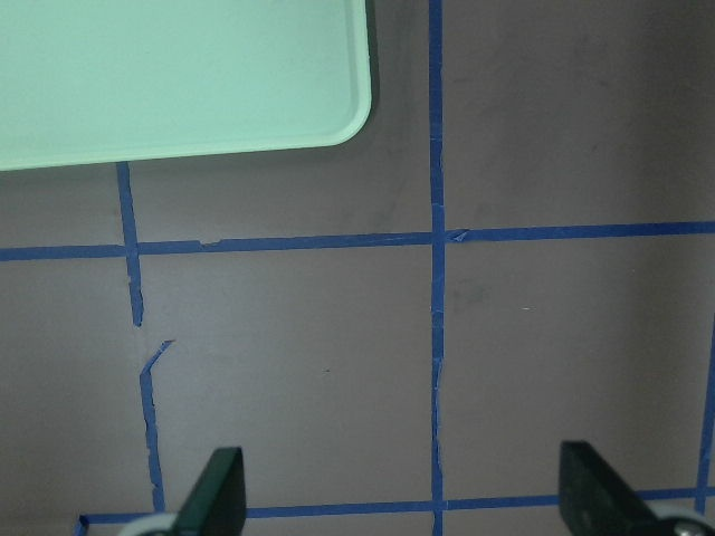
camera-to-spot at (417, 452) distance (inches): 17.8
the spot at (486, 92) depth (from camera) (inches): 15.6
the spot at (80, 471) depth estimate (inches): 17.6
